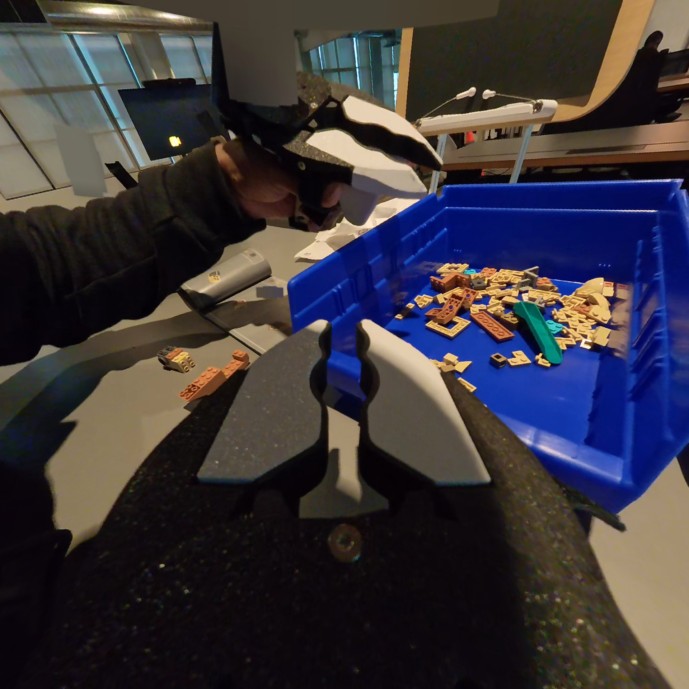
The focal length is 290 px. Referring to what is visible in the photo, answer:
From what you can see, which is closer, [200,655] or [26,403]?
[200,655]

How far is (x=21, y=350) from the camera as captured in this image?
0.275m

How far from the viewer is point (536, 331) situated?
0.249m

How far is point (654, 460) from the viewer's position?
0.111 metres

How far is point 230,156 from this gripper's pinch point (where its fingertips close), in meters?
0.216

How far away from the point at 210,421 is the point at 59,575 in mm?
206

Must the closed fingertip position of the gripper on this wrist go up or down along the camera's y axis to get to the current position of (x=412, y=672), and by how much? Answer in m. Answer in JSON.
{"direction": "down", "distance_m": 0.052}

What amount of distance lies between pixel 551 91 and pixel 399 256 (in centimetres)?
31.9

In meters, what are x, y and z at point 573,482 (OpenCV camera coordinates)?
(0.105, 0.063, 0.133)

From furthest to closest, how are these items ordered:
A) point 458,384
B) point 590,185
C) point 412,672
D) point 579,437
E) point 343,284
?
1. point 590,185
2. point 343,284
3. point 579,437
4. point 458,384
5. point 412,672

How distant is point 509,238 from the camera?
1.137 ft

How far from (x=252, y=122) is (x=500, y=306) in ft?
0.922

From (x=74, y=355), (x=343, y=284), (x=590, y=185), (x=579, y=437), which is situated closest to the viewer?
(x=579, y=437)

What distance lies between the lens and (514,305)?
28.0 cm

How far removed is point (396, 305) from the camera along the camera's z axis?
1.067 feet

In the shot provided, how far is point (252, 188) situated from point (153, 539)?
27.9 centimetres

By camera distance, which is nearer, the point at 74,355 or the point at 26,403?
the point at 26,403

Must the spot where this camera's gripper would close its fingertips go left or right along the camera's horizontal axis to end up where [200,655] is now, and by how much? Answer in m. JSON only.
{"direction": "left", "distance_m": 0.019}

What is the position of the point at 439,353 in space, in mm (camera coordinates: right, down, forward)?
(89, 9, 271)

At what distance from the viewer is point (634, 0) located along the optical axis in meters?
0.304

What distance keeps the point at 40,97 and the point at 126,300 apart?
7.594 meters

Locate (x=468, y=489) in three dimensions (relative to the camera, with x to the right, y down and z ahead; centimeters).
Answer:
(2.7, 3.1, 6.3)

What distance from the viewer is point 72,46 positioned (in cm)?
475.1

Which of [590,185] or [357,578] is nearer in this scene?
[357,578]

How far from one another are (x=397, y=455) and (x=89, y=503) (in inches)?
10.11

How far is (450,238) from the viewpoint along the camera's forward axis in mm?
386

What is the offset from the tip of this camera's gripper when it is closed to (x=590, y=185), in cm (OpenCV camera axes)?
(24.1, -14.6, 13.9)
